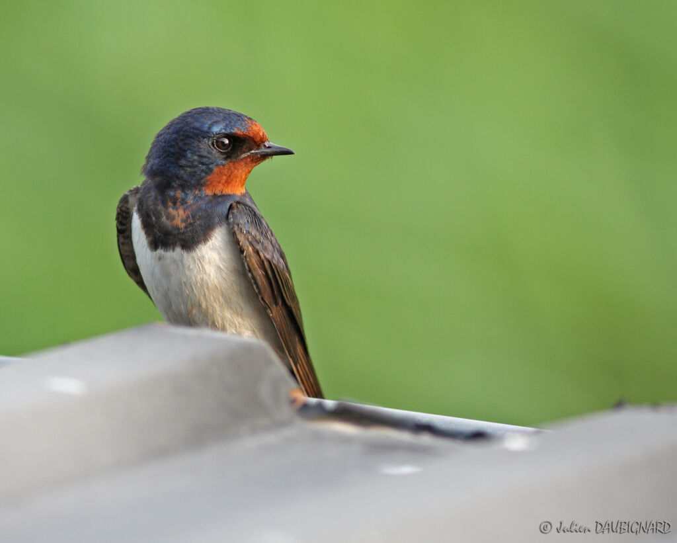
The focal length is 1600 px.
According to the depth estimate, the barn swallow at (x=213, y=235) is 34 cm from the camera.
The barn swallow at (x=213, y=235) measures 4 cm across.
